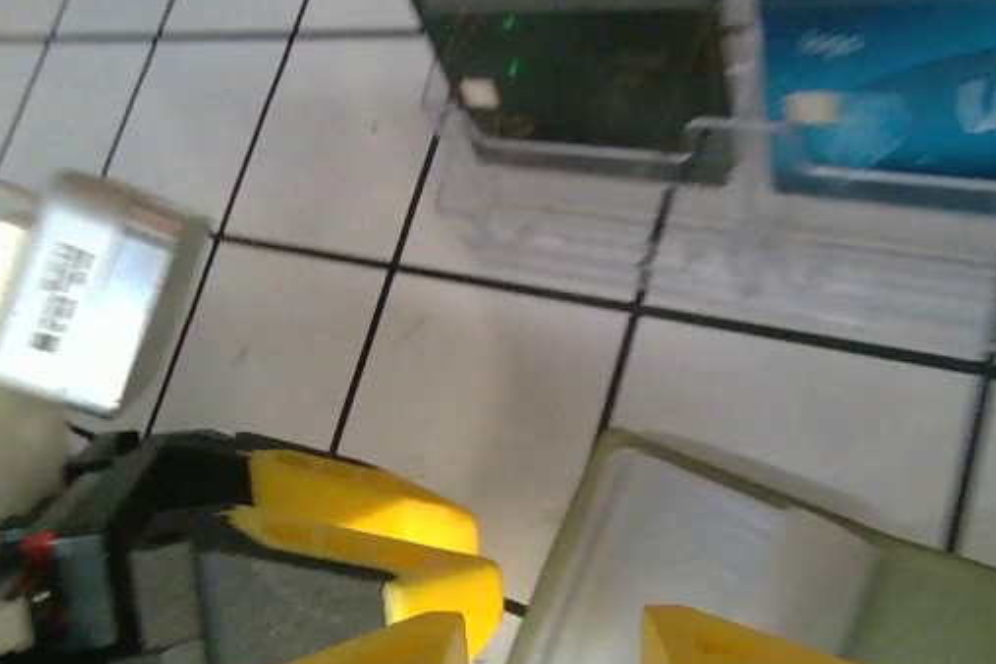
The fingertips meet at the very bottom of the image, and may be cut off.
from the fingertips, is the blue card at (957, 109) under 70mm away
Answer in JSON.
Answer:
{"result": false}
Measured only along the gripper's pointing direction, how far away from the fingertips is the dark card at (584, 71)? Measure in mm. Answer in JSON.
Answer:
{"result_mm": 153}
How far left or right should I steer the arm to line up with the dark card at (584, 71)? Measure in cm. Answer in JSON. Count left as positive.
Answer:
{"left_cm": -1.1}
